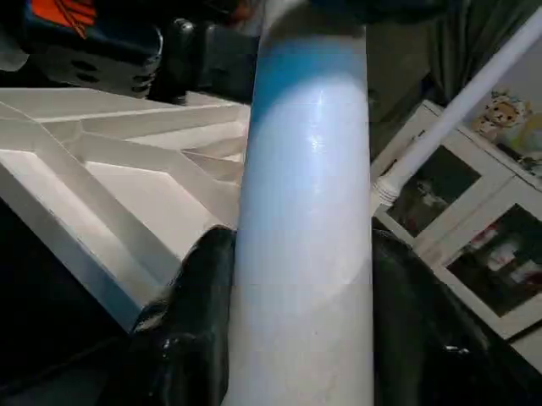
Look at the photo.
Input: I'm checking: the spot at (x=289, y=364) further than 3.4 centimeters from the camera? Return a boolean.
Output: true
Input: Guess how far the tube at (x=305, y=211) is from the lens. [centimeters]
Output: 8.6 centimeters
Input: Checking: how far is the spot at (x=305, y=24) from my camera right now in centimeters?
Output: 10.7 centimeters
